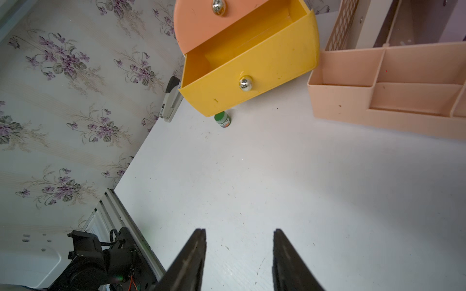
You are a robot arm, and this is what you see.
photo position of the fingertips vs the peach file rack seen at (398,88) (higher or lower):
Lower
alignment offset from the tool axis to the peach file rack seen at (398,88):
Right by 22.4 cm, then up by 5.2 cm
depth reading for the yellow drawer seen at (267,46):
23.2 cm
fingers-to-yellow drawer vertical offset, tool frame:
Up by 10.0 cm
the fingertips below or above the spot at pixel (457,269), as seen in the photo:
Above
